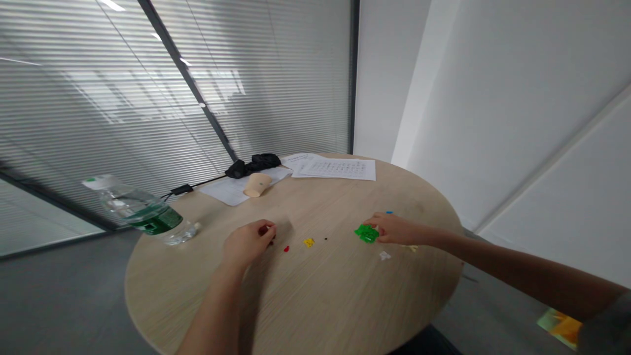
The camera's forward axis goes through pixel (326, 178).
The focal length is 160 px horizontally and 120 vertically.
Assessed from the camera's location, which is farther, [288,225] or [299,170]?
[299,170]

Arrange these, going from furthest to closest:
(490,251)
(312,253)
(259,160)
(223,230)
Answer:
(259,160) > (223,230) > (312,253) > (490,251)

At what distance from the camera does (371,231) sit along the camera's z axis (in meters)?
0.36

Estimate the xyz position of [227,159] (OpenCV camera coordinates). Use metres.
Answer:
(-0.825, -0.205, 1.309)

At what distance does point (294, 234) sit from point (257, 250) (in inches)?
4.43

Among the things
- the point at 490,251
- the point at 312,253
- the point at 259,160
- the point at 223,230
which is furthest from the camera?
the point at 259,160

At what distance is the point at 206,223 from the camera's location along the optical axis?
410 mm

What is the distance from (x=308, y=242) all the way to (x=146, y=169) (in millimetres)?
1545

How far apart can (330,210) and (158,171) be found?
4.786 feet

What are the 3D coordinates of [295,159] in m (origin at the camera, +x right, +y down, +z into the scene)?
(-0.160, -0.124, 0.800)

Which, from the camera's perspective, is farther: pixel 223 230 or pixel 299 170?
pixel 299 170

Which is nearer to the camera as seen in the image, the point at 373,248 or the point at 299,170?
the point at 373,248

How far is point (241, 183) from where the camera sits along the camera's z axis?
2.020 feet

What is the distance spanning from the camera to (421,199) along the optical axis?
46.7cm

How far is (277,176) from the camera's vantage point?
62.7 cm

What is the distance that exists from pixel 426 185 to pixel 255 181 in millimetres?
571

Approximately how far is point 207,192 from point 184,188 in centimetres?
7.3

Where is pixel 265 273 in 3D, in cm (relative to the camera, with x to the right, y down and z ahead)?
(-11.4, 23.7, 29.4)

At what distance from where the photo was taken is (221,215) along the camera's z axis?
438 mm

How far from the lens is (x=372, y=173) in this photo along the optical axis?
621mm

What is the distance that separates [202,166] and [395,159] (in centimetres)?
150.3

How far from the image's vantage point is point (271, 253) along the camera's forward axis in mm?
330

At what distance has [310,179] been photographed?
60.2 cm
